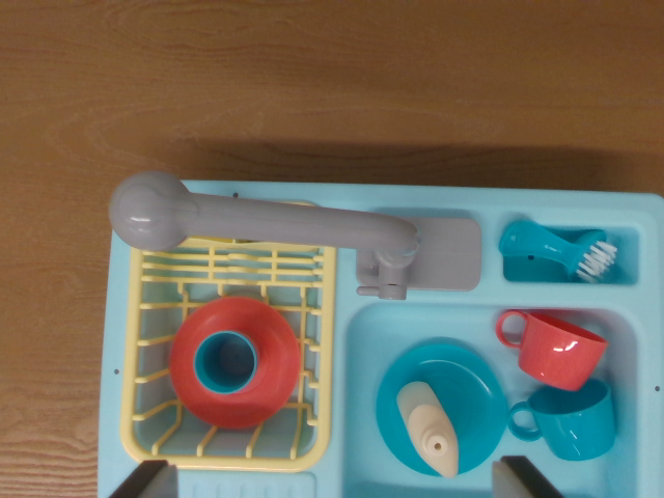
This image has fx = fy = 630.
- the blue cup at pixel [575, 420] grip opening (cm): 5.1
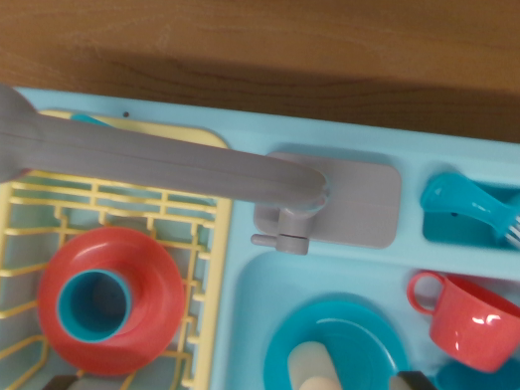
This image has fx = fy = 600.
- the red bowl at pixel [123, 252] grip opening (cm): 9.6
